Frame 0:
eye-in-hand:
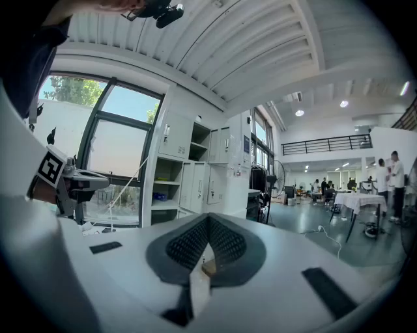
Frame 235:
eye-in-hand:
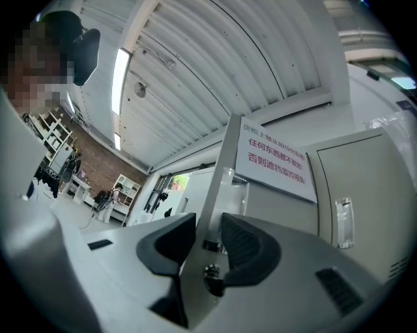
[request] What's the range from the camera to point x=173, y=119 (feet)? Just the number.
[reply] 5.4
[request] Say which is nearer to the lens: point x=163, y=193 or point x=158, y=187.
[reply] point x=163, y=193
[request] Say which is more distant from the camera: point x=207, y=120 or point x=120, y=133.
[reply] point x=120, y=133
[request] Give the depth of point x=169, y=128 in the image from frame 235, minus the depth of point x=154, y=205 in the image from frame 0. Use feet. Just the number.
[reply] 3.7
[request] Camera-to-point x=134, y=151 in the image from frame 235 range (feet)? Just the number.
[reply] 11.0
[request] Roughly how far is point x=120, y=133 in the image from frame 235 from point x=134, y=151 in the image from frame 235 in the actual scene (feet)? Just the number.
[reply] 3.1
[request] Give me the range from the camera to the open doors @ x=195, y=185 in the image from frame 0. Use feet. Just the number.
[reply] 2.6
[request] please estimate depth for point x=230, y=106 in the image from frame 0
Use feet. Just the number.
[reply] 6.0
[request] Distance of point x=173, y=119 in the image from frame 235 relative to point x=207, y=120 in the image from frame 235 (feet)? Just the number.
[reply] 2.2
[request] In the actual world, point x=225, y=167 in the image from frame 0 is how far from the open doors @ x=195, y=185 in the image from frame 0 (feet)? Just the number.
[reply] 2.0
